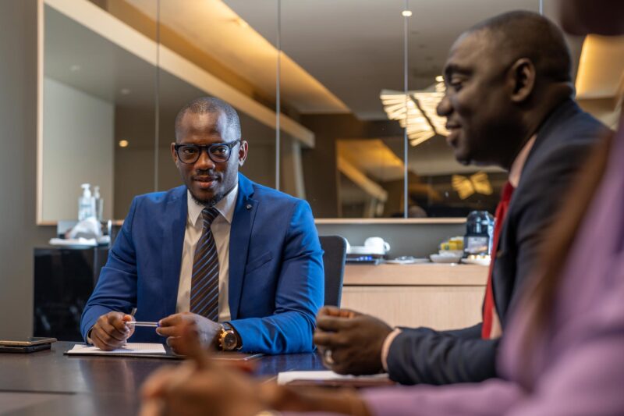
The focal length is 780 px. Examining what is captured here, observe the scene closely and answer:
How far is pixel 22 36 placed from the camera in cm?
500

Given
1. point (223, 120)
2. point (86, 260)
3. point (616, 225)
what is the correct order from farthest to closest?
point (86, 260) > point (223, 120) > point (616, 225)

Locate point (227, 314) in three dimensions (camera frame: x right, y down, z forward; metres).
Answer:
(-0.25, 0.32, 2.30)

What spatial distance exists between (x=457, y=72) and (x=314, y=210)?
342cm

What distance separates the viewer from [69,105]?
496 centimetres

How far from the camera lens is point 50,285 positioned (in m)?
4.41

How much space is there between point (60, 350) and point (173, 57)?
129 inches

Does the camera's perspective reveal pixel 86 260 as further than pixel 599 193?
Yes

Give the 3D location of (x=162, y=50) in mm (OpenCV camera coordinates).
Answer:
(-949, -1001, 4965)

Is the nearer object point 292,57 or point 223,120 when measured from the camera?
point 223,120

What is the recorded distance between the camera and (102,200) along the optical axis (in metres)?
4.95

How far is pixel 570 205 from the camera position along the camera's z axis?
0.65 metres

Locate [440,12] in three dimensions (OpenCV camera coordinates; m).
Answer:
(0.76, -1.15, 4.62)

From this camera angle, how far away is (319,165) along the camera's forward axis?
475cm

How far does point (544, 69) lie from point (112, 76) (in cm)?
408

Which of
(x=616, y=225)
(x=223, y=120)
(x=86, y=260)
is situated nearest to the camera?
(x=616, y=225)

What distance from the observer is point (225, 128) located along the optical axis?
2.40 m

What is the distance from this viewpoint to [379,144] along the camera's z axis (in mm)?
4695

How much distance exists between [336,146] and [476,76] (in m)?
3.44

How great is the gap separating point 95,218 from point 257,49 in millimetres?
1450

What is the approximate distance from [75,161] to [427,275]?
2.37m

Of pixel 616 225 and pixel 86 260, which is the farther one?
pixel 86 260

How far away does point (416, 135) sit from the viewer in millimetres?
4668
